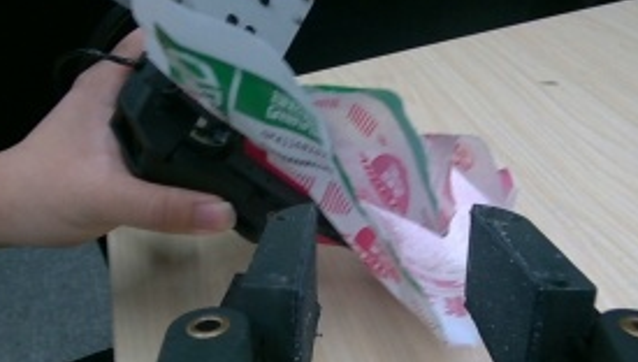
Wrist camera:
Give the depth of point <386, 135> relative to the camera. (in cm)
About 14.9 cm from the camera.
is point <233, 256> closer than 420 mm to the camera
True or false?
True
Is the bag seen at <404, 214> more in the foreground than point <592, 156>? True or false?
True
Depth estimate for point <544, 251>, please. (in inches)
I'd estimate 3.1 in.
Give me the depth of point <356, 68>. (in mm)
Point <356, 68> sits about 487 mm away.
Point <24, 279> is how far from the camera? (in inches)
I'd say 45.0 in.
